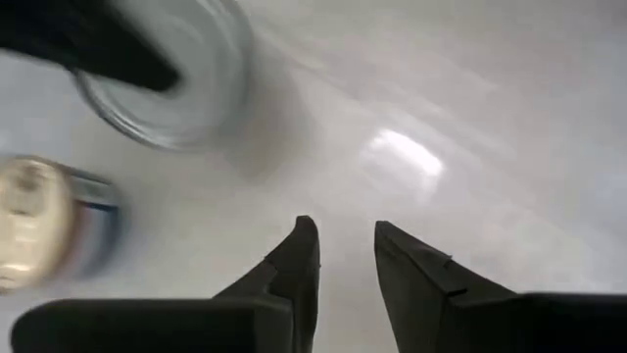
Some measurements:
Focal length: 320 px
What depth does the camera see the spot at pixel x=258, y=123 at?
~21.5cm.

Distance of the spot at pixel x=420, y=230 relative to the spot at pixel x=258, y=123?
~12.4cm.

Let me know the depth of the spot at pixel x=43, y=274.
~18.6cm.

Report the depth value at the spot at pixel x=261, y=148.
~21.1cm.

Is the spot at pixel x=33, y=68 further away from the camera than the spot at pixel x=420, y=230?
Yes.

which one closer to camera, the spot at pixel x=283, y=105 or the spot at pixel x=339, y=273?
The spot at pixel x=339, y=273.

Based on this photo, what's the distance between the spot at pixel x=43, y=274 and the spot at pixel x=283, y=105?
~17.7cm.

